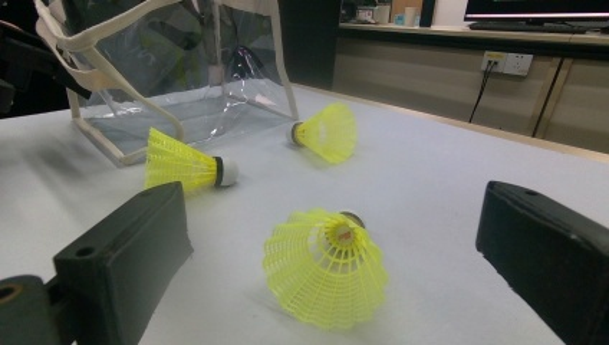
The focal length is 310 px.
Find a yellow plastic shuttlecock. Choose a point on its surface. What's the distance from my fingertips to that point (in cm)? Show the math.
Where the fingertips would meet: at (328, 190), depth ≈ 11.2 cm
Yellow plastic shuttlecock: at (322, 263), depth ≈ 19.3 cm
Forward = object depth - fingertip depth = 19.3 - 11.2 = 8.1 cm
Right of the fingertips ≈ 0.3 cm
Down from the fingertips ≈ 5.0 cm
Straight-line distance = √(forward² + right² + down²) = √(8.1² + 0.3² + 5.0²) = 9.5 cm
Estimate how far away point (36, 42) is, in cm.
32.2
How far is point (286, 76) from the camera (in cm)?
42.5
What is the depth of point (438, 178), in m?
0.309
